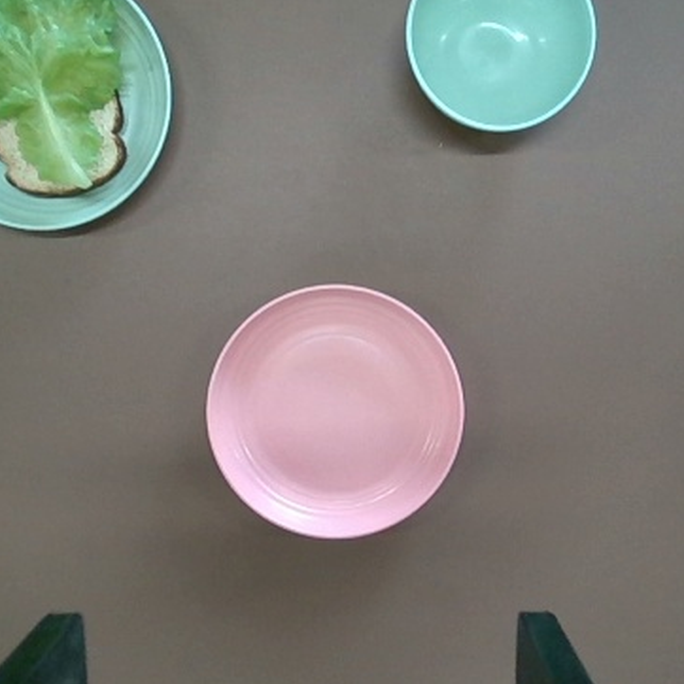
Q: Hey, how wide's the pink plate?
A: 19.6 centimeters.
Q: Report the depth value at the pink plate.
A: 58.7 centimeters.
Q: Quick one: depth of the green bowl seen at 501,14?
A: 54.7 centimeters.
Q: Could you work out the distance between the green bowl seen at 501,14 and the pink plate seen at 333,410?
A: 32.9 centimeters.
